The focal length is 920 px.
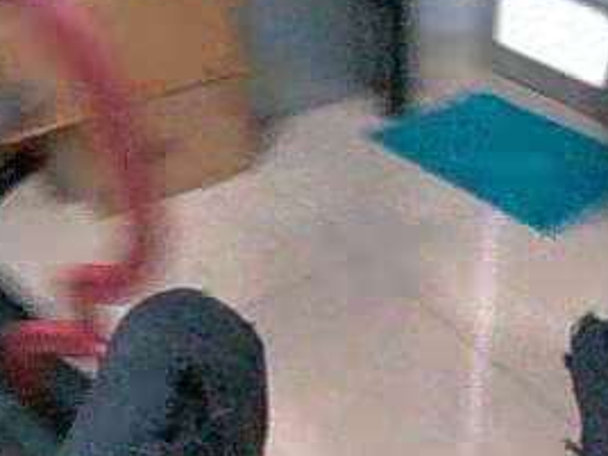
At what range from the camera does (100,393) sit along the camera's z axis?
7.9 centimetres

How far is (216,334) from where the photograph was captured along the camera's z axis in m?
0.088

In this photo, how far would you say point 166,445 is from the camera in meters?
0.069

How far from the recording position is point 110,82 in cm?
15.3

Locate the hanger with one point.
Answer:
(110,146)
